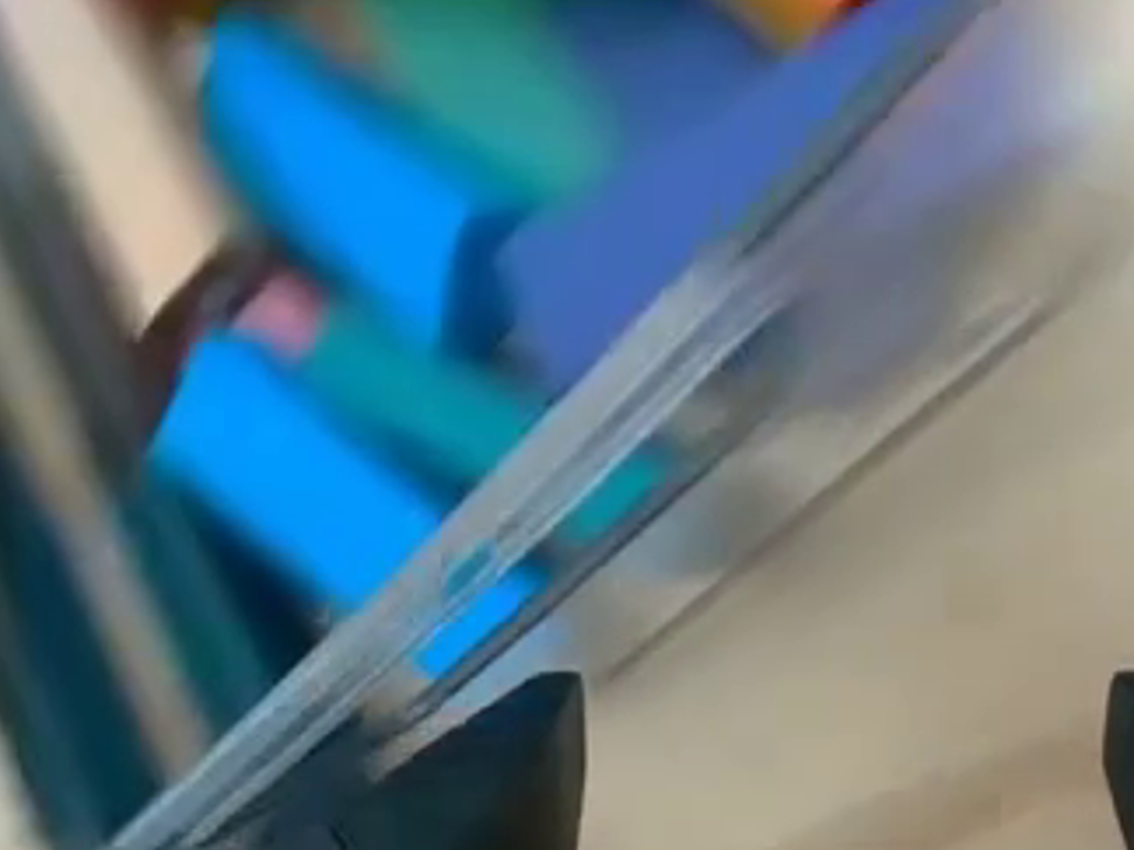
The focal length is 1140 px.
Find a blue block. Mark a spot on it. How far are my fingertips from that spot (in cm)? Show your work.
Where the fingertips would meet: pixel (836, 733), depth ~ 11.0 cm
Blue block: pixel (390, 211), depth ~ 17.8 cm
Ahead = object depth - fingertip depth = 17.8 - 11.0 = 6.8 cm
Right of the fingertips ~ -6.4 cm
Down from the fingertips ~ -7.0 cm
Distance = sqrt(ahead**2 + right**2 + down**2) = sqrt(6.8**2 + (-6.4)**2 + (-7.0)**2) = 11.7 cm
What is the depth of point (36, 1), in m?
0.211
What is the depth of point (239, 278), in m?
0.195
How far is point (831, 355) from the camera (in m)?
0.173
